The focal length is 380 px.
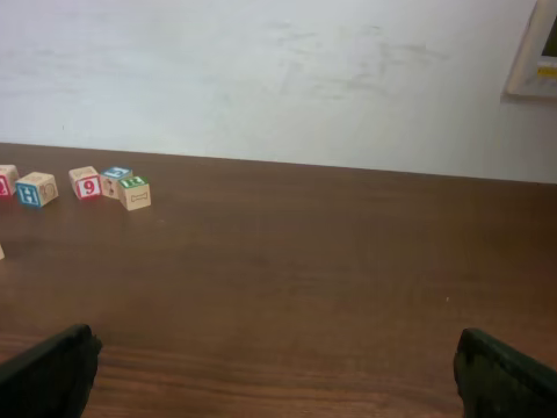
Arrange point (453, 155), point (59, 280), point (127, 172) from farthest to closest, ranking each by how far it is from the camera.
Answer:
1. point (453, 155)
2. point (127, 172)
3. point (59, 280)

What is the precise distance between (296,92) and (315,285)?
322mm

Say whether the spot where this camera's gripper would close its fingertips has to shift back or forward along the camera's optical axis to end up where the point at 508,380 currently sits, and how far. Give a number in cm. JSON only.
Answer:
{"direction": "back", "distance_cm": 2.1}

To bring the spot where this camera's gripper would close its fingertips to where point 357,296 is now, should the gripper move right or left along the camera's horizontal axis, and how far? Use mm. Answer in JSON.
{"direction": "right", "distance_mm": 78}

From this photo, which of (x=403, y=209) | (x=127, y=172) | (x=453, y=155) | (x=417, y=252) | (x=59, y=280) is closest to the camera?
(x=59, y=280)

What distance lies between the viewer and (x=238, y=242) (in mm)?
426

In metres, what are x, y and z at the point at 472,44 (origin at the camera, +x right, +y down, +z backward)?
(0.276, -0.233, -0.532)

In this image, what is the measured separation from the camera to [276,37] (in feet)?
1.748

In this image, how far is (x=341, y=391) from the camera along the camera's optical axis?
27.3cm

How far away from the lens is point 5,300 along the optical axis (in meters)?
0.322

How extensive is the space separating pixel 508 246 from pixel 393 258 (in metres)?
0.157

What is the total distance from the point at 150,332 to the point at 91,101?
42.9 centimetres

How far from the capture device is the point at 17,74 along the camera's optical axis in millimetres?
562

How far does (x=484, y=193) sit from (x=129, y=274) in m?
0.526

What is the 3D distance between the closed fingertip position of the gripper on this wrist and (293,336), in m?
0.232

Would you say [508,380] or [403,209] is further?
[403,209]

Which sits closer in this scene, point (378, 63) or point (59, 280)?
point (59, 280)

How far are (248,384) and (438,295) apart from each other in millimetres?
210

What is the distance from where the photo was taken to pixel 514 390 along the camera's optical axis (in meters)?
0.073

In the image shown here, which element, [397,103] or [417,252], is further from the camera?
[397,103]

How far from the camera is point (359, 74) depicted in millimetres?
558

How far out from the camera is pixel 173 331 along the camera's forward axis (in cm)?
30.8

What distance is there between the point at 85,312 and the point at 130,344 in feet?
0.186

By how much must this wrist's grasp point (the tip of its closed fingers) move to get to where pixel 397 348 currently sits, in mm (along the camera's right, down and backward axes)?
(100, 81, -217)

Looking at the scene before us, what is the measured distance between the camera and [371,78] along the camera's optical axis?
22.02 inches

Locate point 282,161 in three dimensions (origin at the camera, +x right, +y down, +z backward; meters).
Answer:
(0.007, -0.079, -0.632)

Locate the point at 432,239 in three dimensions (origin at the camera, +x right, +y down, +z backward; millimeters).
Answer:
(188, 38, -462)
